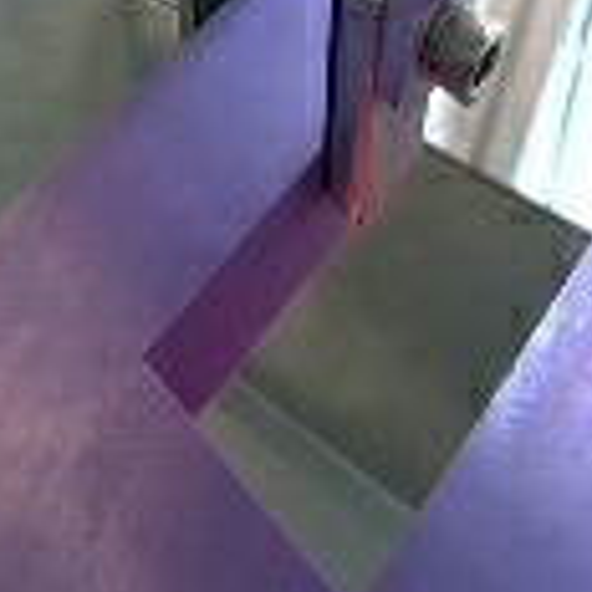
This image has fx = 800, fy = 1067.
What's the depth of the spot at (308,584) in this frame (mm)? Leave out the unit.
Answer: 146
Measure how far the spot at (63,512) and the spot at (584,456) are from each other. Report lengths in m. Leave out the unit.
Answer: 0.100
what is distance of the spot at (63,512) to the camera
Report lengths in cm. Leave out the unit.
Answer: 14.8
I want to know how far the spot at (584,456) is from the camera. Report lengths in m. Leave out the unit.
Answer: 0.158
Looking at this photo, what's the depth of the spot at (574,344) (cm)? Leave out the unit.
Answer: 16.8
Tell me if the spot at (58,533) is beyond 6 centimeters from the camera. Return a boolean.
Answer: True
